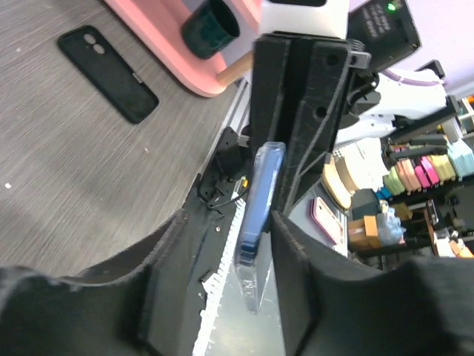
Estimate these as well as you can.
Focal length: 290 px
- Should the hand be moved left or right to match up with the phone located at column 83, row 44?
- It's left for the phone located at column 83, row 44.
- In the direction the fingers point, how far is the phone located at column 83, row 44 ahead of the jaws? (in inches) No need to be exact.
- The phone located at column 83, row 44: 13 inches.
